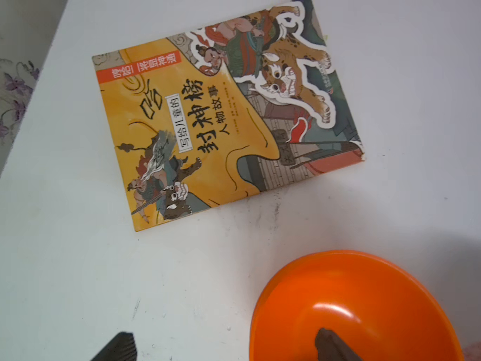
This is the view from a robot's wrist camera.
Robot, how far are your fingertips from the orange bowl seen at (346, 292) in millimeters? Answer: 113 millimeters
How much should the hand move in the plane at right angles to the fingers to point right at the picture book in millimeters? Answer: 3 millimeters right and 57 millimeters up
Distance from the jaw tips to the picture book along the approach axis in millimeters? Answer: 186 millimeters
